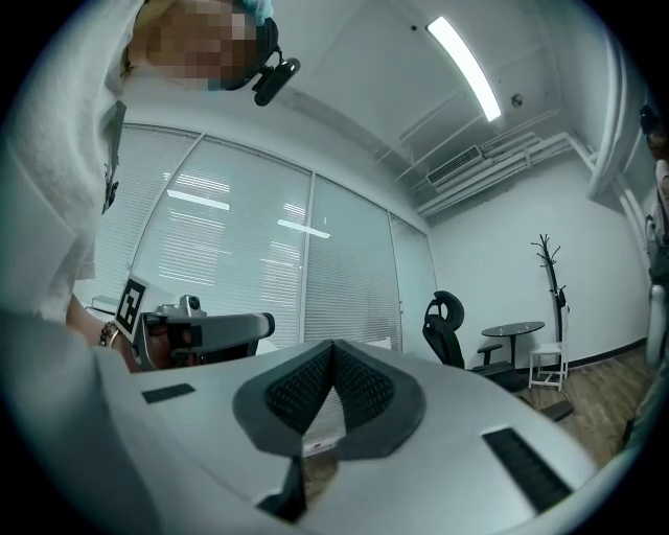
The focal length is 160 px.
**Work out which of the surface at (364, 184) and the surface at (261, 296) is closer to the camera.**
surface at (261, 296)

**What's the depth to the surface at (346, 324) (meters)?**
1.20

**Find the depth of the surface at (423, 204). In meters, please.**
2.46

